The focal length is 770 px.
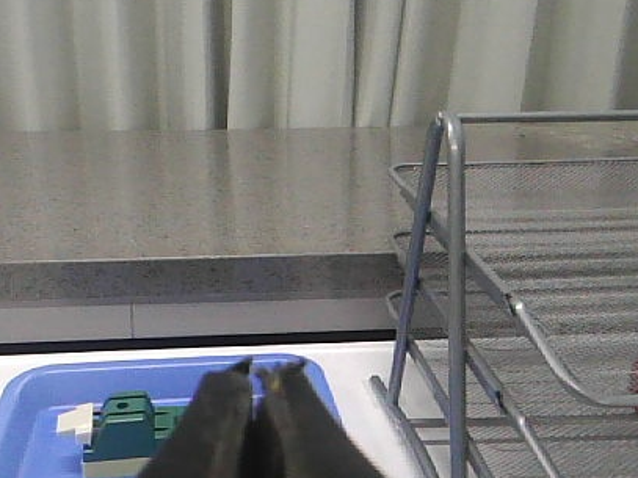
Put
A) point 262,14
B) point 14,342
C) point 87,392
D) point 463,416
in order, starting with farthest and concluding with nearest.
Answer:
1. point 262,14
2. point 14,342
3. point 87,392
4. point 463,416

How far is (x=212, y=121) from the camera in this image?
4.085ft

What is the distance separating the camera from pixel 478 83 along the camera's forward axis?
1.322 meters

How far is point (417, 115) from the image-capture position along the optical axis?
1304 millimetres

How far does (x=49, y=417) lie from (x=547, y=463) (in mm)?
403

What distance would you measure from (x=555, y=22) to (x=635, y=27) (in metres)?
0.121

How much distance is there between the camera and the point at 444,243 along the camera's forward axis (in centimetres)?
51.5

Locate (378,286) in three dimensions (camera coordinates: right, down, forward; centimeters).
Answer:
(5.7, 4.6, 75.5)

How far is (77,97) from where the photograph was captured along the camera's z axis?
122.7cm

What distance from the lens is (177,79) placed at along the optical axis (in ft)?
4.004

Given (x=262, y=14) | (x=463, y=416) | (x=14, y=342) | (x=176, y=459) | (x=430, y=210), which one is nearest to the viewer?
(x=176, y=459)

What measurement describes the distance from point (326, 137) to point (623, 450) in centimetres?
73.8

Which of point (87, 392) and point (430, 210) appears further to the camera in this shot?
point (87, 392)

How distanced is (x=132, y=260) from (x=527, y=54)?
2.715 feet

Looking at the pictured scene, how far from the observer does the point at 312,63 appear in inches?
48.64

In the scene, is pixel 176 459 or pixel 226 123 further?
pixel 226 123

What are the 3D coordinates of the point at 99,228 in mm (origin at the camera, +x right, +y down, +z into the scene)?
(-229, -12, 786)

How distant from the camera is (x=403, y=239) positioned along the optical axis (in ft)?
2.541

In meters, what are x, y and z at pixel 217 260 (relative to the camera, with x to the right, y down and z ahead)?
(-0.096, 0.021, 0.717)

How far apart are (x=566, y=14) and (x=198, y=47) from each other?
61.0 centimetres

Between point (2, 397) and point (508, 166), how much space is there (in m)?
0.464

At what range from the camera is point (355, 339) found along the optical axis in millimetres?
777

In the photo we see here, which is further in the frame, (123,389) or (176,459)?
(123,389)
